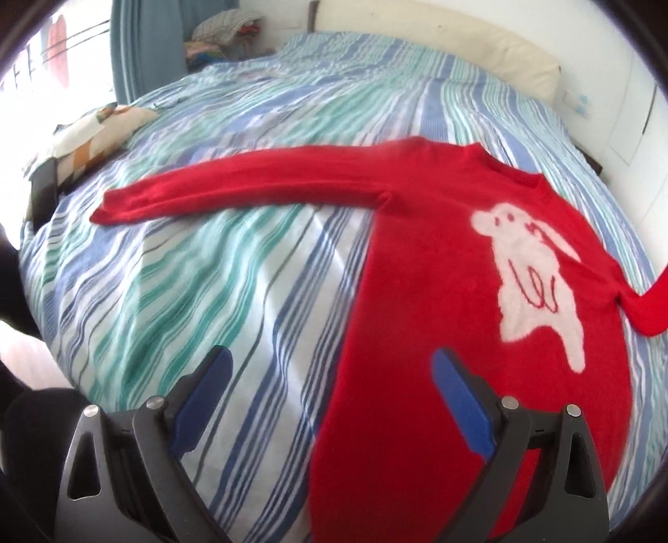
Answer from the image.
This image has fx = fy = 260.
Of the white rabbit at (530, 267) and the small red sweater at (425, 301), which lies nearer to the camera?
small red sweater
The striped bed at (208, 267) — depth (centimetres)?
17.4
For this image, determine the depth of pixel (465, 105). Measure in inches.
24.6
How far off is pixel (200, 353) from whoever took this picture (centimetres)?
13.3
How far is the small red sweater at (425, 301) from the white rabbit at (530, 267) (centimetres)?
13.8
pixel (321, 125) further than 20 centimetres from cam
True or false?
true
